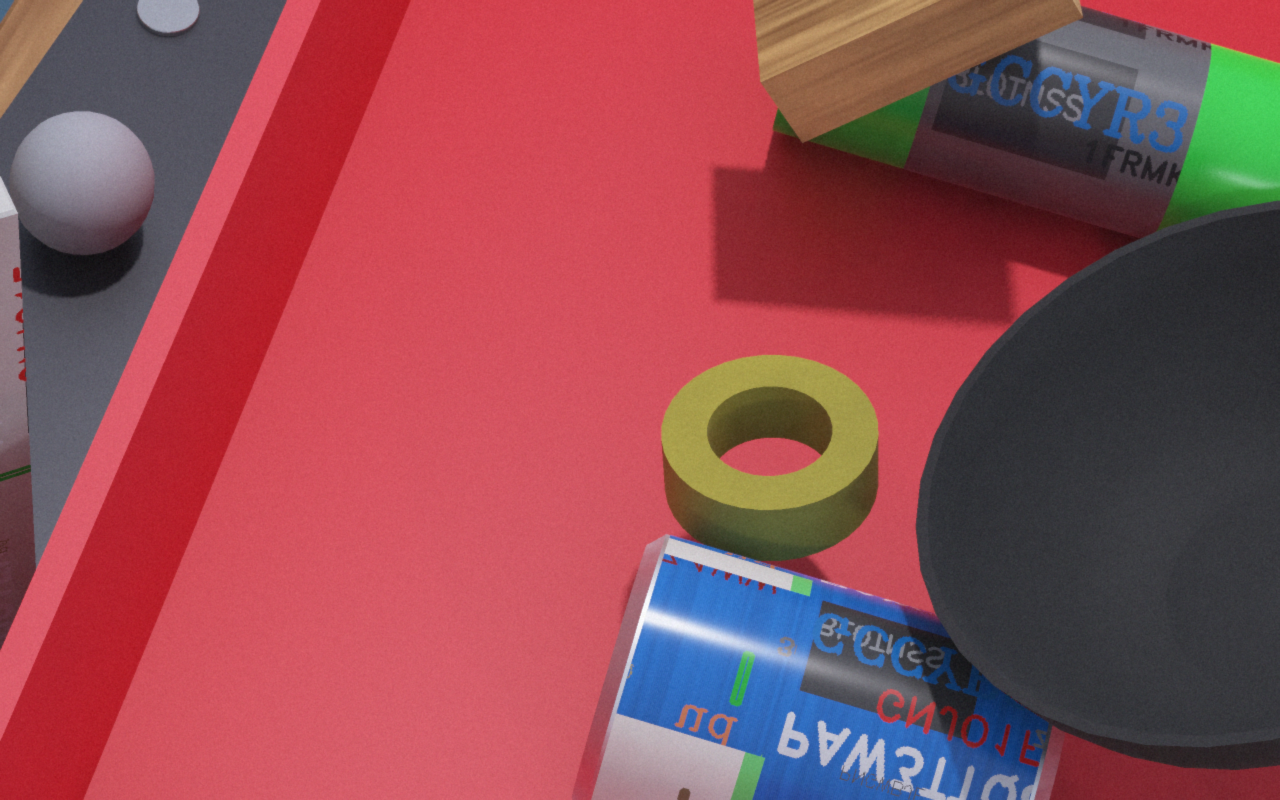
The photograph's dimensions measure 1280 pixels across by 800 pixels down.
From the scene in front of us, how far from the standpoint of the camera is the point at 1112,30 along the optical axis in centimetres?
89.1

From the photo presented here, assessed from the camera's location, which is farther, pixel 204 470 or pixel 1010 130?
pixel 1010 130

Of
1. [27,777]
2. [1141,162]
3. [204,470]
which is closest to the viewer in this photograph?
[27,777]

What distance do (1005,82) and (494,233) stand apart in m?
0.15

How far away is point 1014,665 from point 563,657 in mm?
135

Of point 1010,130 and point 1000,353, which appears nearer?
point 1000,353

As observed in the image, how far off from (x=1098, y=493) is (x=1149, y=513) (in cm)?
1.4

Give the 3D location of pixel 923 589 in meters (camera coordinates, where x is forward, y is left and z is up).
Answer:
(0.848, -0.077, -0.052)

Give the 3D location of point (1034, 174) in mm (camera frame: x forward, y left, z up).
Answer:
(891, -113, 65)

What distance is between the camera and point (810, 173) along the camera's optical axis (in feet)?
3.03

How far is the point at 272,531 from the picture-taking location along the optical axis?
83.0 centimetres

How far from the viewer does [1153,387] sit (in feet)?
2.62

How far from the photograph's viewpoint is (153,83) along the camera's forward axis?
91.2cm

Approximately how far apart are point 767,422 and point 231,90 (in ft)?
0.68

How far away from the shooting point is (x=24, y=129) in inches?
35.29

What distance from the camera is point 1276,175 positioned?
34.65 inches

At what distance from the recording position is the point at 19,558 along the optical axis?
75.4cm

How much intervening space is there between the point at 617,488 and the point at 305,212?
0.377 feet

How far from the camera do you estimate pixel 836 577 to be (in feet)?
2.78

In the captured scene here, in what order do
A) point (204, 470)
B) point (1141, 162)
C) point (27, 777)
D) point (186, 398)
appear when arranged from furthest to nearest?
point (1141, 162), point (204, 470), point (186, 398), point (27, 777)

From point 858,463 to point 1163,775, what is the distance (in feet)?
0.42

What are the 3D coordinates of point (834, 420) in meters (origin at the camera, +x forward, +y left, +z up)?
(0.792, -0.050, -0.005)
